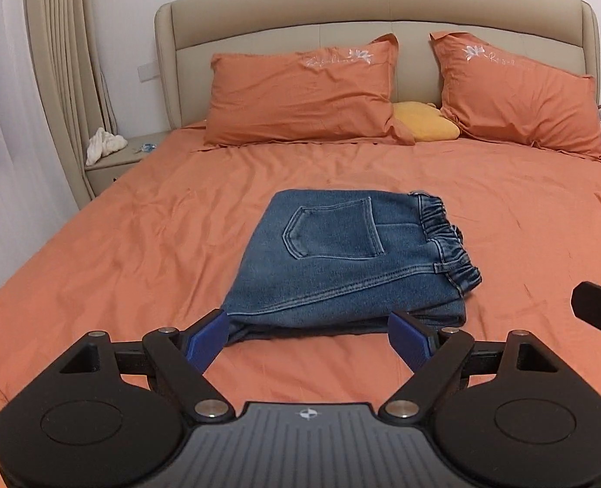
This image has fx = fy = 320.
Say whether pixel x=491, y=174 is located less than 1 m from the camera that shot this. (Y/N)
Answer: Y
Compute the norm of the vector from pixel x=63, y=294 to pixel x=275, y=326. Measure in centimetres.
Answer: About 44.3 cm
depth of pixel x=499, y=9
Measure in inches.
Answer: About 31.1 in
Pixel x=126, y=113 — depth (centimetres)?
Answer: About 146.5 cm
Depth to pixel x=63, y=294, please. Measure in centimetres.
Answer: About 48.5 cm
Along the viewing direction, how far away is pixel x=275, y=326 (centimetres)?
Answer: About 36.0 cm
